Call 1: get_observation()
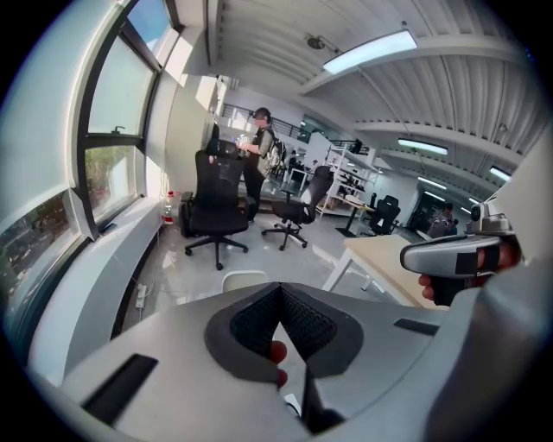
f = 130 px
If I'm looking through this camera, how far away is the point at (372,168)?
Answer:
About 11.6 feet
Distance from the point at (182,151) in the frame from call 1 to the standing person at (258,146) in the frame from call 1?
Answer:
About 2.9 feet
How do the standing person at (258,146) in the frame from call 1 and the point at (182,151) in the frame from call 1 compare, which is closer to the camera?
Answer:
The point at (182,151) in the frame from call 1
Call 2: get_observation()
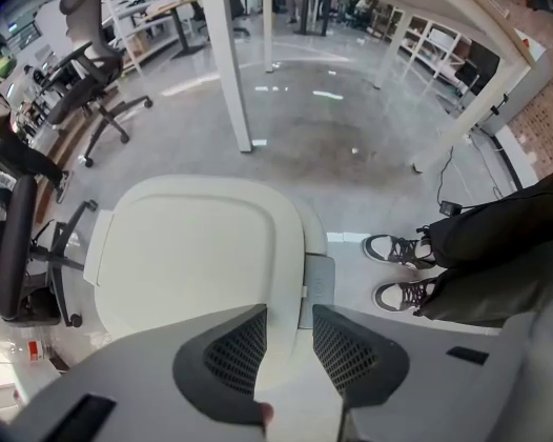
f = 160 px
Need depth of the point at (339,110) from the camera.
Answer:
About 2.6 feet
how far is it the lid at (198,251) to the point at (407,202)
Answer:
About 2.7 feet
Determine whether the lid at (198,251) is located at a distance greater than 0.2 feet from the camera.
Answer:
Yes
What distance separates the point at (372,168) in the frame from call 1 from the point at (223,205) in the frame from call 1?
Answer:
About 14.7 feet
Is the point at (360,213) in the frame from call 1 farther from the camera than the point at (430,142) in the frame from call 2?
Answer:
Yes
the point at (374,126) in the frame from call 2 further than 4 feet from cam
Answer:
No
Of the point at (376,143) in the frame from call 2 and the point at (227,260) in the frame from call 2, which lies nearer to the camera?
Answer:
The point at (227,260) in the frame from call 2
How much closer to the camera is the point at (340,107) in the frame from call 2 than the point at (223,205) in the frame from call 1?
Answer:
1.6 feet
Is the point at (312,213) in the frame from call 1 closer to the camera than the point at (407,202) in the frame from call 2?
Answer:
No
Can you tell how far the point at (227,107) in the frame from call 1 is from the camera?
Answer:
About 16.3 feet
